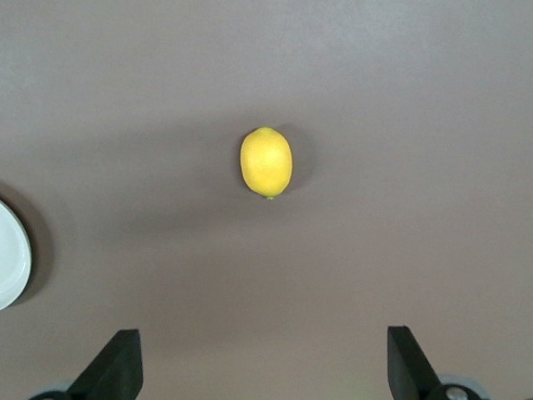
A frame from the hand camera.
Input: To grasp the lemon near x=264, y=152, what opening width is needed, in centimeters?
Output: About 6.3 centimeters.
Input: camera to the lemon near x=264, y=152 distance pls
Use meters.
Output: About 0.505 meters.
